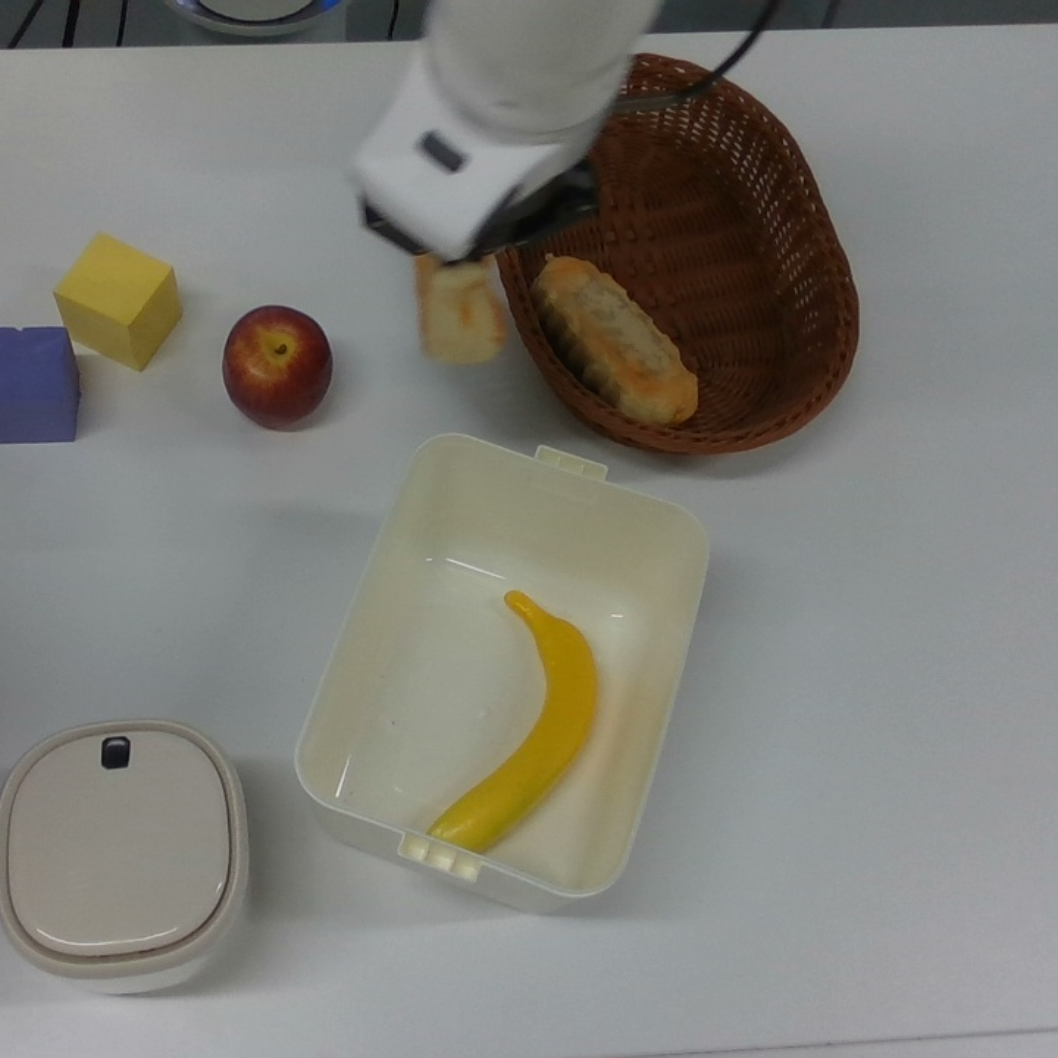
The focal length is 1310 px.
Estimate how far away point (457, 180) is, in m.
0.561
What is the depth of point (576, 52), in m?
0.495
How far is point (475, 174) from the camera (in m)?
0.560
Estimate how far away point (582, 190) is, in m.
0.695
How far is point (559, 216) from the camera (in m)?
0.707
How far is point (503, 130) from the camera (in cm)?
55.4
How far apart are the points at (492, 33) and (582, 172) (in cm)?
21.3
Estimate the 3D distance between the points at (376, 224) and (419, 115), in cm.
13.0
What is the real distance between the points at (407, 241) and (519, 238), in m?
0.064
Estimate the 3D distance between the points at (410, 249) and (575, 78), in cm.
21.8
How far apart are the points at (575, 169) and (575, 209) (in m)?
0.021
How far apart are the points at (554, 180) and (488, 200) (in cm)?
8.2
